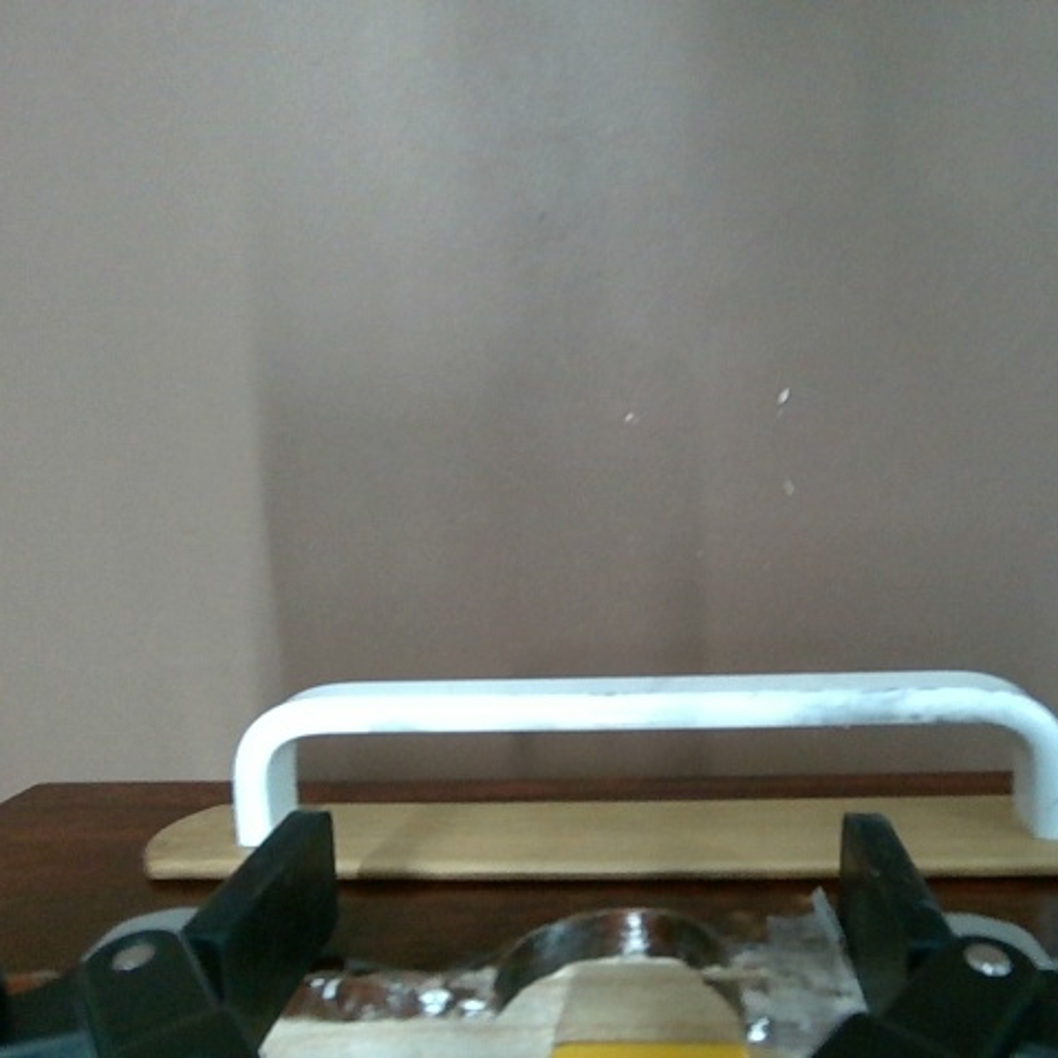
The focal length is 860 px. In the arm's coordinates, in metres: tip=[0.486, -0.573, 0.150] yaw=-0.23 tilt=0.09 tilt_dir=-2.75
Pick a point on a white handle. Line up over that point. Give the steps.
White handle: pixel (655, 706)
Spot straight below the gripper: (642, 643)
Gap right in the picture ~ 0.011 m
Gap up in the picture ~ 0.016 m, after correcting for the viewing angle (in raw pixels, the point is below the landing spot)
Picture right, in the arm's axes = (cos(yaw), sin(yaw)) = (cos(-0.23), sin(-0.23)) = (0.974, -0.228)
Picture up, in the arm's axes = (-sin(yaw), cos(yaw)) = (0.228, 0.974)
Move = gap right * picture right + gap up * picture up = 0.011 * (0.974, -0.228) + 0.016 * (0.228, 0.974) = (0.014, 0.013) m
New position = tip + move = (0.486, -0.573) + (0.014, 0.013) = (0.500, -0.560) m
Distance to move = sqrt(0.014**2 + 0.013**2) = 0.019 m
Already lined up (within 0.02 m)? 0.019 < 0.02, so yes
